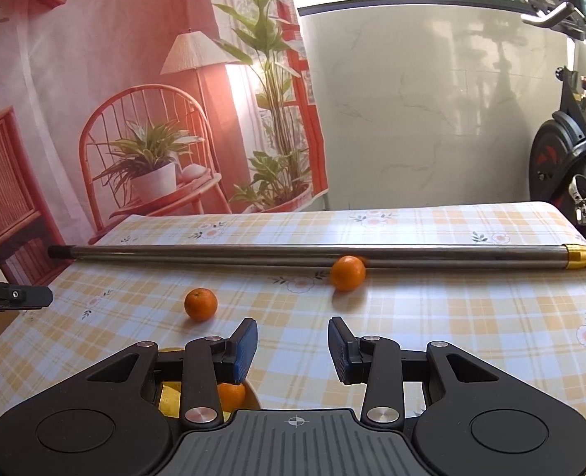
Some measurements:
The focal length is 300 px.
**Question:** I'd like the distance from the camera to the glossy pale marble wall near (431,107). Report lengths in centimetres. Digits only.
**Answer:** 117.5

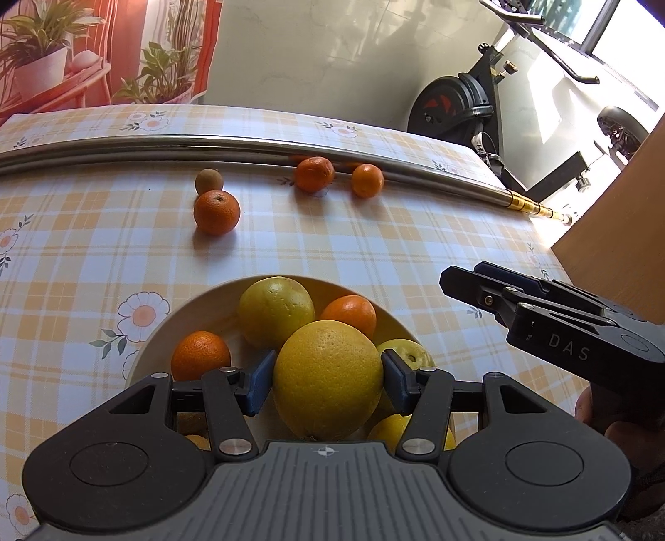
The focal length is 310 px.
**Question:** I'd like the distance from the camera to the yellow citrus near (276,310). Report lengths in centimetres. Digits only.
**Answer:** 16.9

